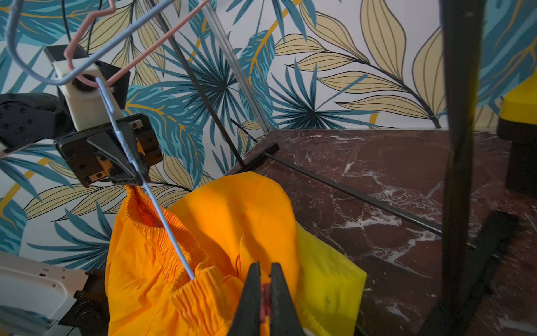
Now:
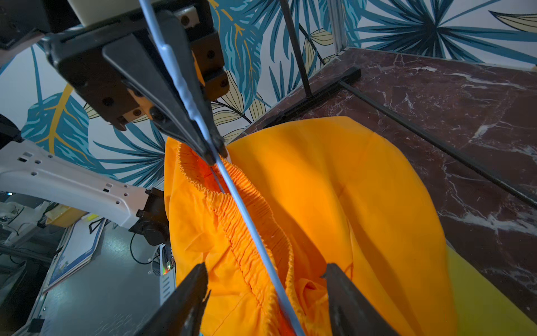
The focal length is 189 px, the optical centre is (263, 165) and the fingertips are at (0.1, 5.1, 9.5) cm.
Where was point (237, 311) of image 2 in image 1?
[161, 311]
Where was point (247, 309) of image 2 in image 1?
[169, 305]
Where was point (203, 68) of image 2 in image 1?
[145, 148]
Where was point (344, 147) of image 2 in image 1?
[246, 189]
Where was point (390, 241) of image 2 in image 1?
[269, 238]
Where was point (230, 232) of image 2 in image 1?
[163, 259]
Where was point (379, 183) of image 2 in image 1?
[264, 205]
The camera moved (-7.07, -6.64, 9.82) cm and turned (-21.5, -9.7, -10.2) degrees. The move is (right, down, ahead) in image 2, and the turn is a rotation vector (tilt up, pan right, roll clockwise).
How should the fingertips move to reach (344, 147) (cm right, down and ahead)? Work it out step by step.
Match in image 1: (246, 189)
Lens distortion: small
Corrected for the turn = (246, 189) rotated by (21.5, 9.7, 10.2) degrees = (281, 117)
Disparity in x = 281 − 344 = -63 px
Pixels from centre = 281 − 263 = 18 px
Depth = (focal length × move right − pixels from centre × move ahead) / disparity = (189 × (-7.07) − 18 × 9.82) / (-63) = (-1336.23 − 176.76) / (-63) = -1512.99 / (-63) = 24.0 cm
Right of the camera = (x − centre x) × depth / focal length = (344 − 263) × 24.0 / 189 = 10.3 cm
Down from the camera = (y − centre y) × depth / focal length = (147 − 165) × 24.0 / 189 = -2.3 cm
From the fingertips = (right, down, depth) − fingertips = (10.3, -2.3, 24.0) − (0.1, 5.1, 9.5) = (10.2, -7.4, 14.5) cm
Between the fingers? no
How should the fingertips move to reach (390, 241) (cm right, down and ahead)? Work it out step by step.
Match in image 1: (269, 238)
Lens distortion: small
Corrected for the turn = (269, 238) rotated by (21.5, 9.7, 10.2) degrees = (294, 167)
Disparity in x = 294 − 390 = -96 px
Pixels from centre = 294 − 263 = 31 px
Depth = (focal length × move right − pixels from centre × move ahead) / disparity = (189 × (-7.07) − 31 × 9.82) / (-96) = (-1336.23 − 304.42) / (-96) = -1640.65 / (-96) = 17.1 cm
Right of the camera ≈ 11.5 cm
Down from the camera ≈ 6.4 cm
From the fingertips = (right, down, depth) − fingertips = (11.5, 6.4, 17.1) − (0.1, 5.1, 9.5) = (11.4, 1.3, 7.6) cm
Between the fingers? no
